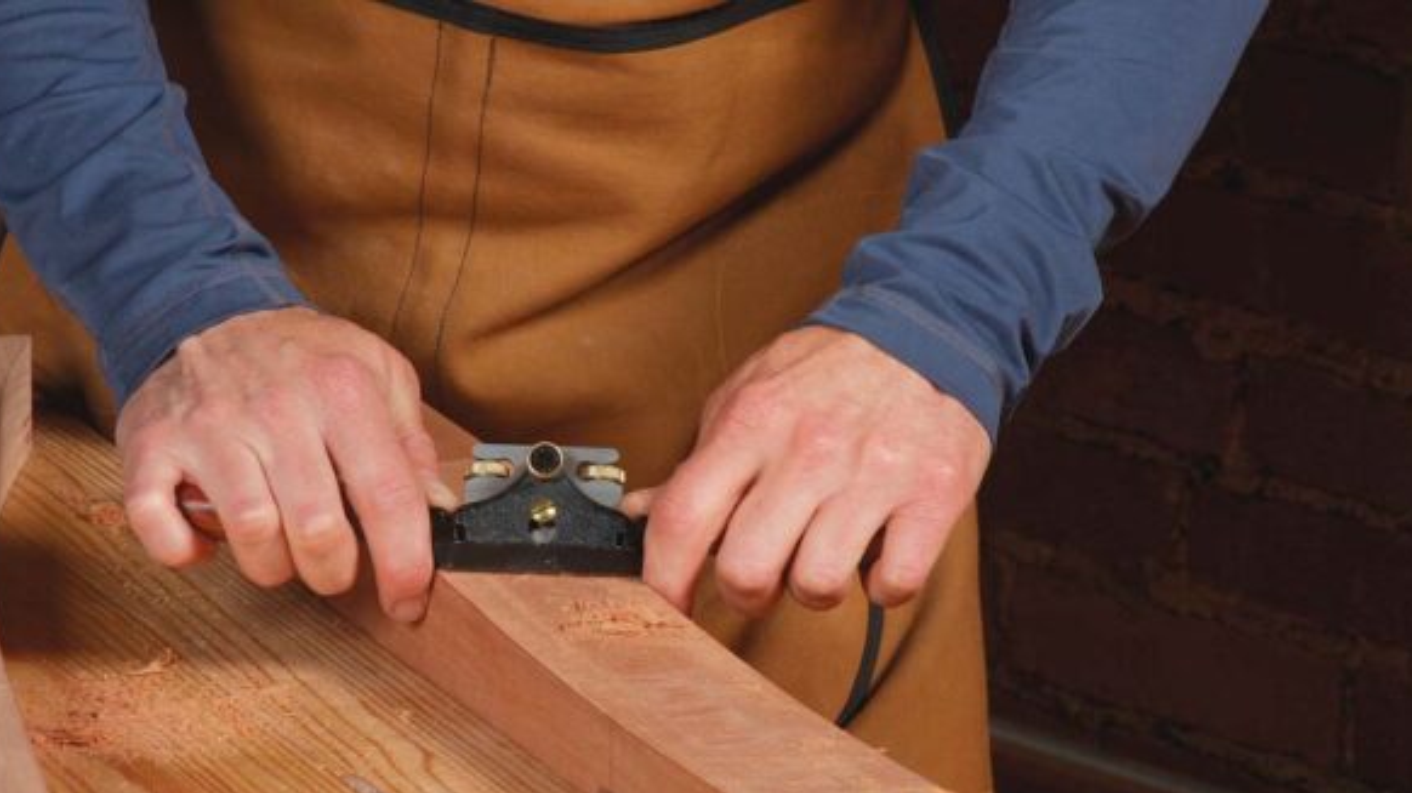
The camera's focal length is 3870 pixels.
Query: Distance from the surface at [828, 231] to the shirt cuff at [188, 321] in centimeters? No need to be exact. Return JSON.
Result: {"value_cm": 42}
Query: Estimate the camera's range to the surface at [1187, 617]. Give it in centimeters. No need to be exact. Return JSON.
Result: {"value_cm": 251}
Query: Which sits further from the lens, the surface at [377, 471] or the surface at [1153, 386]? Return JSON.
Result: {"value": "surface at [1153, 386]"}
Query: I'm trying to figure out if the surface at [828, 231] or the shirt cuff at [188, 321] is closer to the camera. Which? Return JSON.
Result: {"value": "shirt cuff at [188, 321]"}
